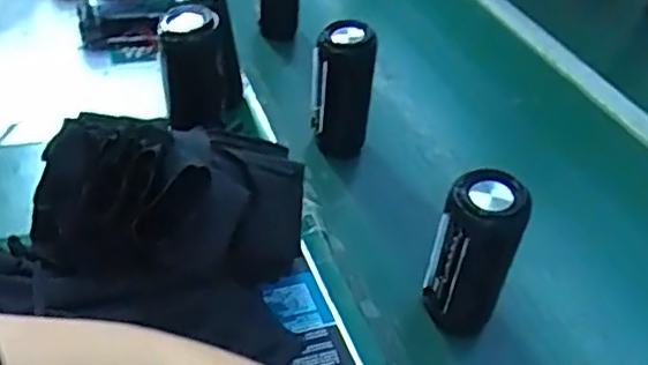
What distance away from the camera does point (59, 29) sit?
86.8 cm

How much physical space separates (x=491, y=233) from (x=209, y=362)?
0.883 ft

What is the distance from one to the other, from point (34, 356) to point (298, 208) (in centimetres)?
23.9

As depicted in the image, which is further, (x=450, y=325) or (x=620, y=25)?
(x=620, y=25)

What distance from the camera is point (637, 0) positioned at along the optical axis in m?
1.208

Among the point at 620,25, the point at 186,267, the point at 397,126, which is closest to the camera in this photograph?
the point at 186,267

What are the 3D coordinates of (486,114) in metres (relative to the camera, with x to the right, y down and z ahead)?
(0.213, -0.089, 0.885)

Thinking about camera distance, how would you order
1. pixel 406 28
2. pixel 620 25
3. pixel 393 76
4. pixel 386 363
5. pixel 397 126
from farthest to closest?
pixel 620 25
pixel 406 28
pixel 393 76
pixel 397 126
pixel 386 363

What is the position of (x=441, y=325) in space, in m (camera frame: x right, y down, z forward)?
(0.100, 0.122, 0.574)

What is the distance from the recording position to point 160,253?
0.452m

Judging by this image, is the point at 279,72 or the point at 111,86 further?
the point at 279,72

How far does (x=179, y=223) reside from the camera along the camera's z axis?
0.450 meters

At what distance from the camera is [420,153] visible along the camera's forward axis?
811 mm

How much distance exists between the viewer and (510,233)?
0.507 meters

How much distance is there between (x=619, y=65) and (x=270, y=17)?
2.271ft

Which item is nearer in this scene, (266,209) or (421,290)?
(266,209)

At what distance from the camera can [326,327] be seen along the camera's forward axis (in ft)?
1.825

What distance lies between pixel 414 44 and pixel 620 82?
0.498m

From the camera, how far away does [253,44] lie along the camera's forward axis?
3.214ft

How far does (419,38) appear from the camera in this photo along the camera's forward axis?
1007mm

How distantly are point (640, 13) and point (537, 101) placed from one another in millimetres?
453

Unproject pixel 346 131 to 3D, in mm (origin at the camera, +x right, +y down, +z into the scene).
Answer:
(25, -57, 747)

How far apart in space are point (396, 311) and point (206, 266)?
0.191 meters
